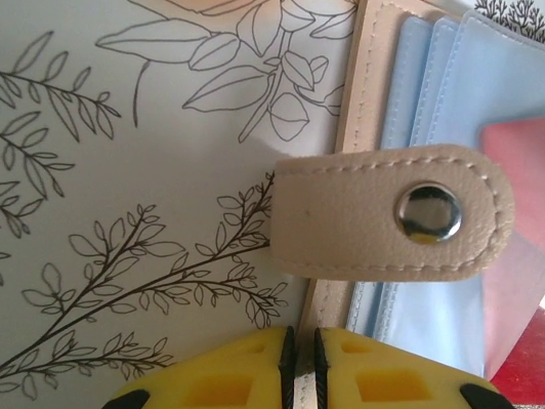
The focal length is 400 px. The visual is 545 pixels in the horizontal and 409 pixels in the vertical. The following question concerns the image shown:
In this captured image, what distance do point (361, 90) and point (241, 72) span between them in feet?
0.091

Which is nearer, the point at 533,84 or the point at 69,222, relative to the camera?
the point at 69,222

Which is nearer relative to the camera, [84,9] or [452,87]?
[84,9]

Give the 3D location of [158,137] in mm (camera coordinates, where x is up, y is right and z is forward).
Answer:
(12, -21, 76)

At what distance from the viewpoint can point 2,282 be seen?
7.1cm

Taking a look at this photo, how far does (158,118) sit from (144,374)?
52 mm

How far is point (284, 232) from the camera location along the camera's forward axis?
6.6 centimetres

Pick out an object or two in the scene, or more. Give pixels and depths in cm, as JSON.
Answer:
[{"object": "round silver snap stud", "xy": [429, 211], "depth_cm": 5.5}, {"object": "tan closing strap", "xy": [354, 213], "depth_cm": 5.9}]

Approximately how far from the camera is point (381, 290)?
0.320 feet

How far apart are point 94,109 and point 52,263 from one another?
0.029 meters

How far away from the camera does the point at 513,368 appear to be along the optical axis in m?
0.117

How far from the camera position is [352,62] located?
8.8cm

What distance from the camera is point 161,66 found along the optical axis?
74 mm

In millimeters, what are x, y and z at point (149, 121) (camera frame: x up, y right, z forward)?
(15, -23, 75)

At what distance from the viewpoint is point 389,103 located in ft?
0.295

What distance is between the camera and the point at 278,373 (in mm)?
69
